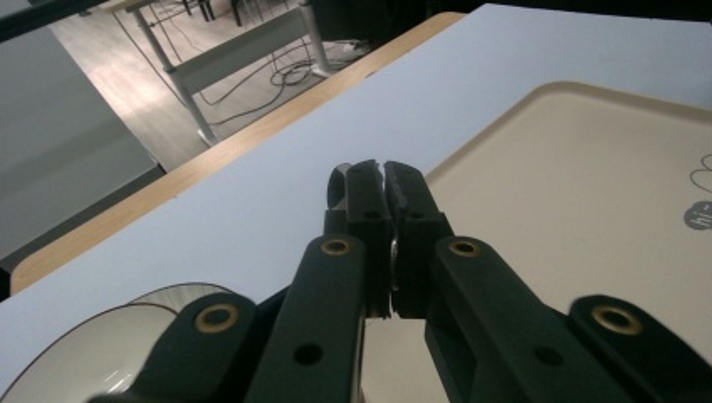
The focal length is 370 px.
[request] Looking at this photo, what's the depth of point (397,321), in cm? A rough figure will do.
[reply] About 26 centimeters.
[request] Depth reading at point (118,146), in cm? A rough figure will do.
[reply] About 158 centimeters.
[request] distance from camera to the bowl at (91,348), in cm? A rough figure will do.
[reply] About 22 centimeters.
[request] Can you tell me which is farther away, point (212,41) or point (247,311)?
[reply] Point (212,41).
